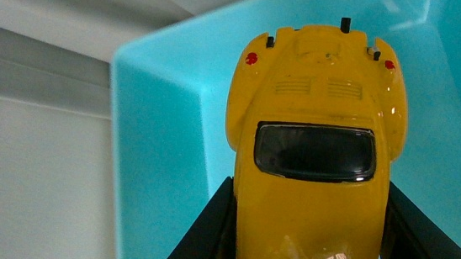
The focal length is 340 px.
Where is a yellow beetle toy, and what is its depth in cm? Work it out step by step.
Position in the image: (313, 171)
Endpoints: (235, 161), (390, 161)
Span in the image = 390 − 235 = 155 px
True span ≈ 3.6 cm
Distance = focal length × true span ÷ span in the image = 340 × 3.6 ÷ 155 = 7.9 cm
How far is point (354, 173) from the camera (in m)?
0.073
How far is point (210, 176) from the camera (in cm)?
31.2
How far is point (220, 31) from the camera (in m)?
0.228
